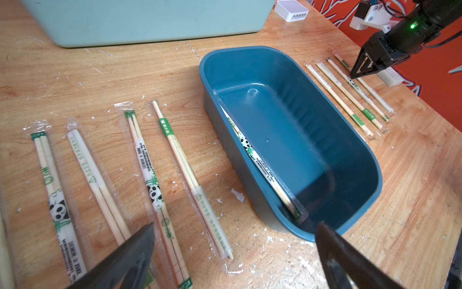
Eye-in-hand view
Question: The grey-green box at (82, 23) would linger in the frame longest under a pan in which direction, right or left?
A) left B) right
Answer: A)

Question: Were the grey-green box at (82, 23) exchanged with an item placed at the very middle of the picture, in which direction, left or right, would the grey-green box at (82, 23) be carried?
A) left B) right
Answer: B)

